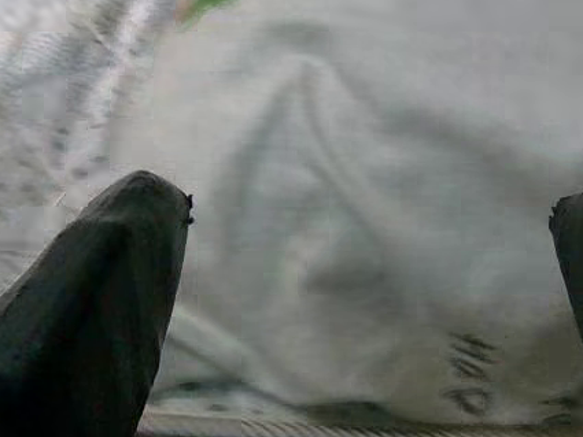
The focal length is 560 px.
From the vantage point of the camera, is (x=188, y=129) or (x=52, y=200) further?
(x=52, y=200)

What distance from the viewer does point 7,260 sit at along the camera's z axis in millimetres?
317

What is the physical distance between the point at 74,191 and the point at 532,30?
0.28 meters

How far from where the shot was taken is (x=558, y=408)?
246mm

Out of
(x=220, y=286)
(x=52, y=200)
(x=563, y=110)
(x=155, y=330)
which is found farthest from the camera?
(x=52, y=200)

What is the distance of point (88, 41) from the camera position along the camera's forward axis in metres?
0.46

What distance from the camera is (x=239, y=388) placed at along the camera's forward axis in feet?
0.87

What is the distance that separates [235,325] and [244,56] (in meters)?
0.12

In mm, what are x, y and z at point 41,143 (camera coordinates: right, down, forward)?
(-164, -50, 379)

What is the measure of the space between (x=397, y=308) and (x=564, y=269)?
0.409 feet

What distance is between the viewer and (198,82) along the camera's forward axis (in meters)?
0.25

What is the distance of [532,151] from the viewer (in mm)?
182

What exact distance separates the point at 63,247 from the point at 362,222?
0.15m

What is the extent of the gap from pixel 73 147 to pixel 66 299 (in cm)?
34.0

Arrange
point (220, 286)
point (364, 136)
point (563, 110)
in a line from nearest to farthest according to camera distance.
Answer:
point (563, 110)
point (364, 136)
point (220, 286)

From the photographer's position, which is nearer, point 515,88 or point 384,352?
point 515,88

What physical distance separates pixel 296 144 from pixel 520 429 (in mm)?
166

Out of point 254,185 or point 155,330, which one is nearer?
point 155,330

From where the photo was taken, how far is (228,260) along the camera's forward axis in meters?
0.23

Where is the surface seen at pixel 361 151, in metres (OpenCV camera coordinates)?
(0.026, -0.025, 0.210)

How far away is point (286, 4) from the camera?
24.3 centimetres

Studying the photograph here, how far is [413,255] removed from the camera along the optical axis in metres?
0.21

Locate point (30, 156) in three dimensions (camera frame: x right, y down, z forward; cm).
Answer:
(-16.6, -4.0, 37.0)
